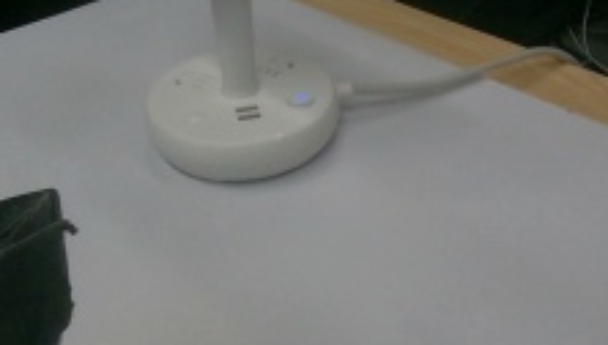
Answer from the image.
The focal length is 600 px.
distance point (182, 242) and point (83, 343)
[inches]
2.8
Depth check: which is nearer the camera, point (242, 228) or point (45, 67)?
point (242, 228)
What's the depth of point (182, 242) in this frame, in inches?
12.0
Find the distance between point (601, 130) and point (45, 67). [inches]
15.7
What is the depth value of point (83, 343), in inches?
10.1
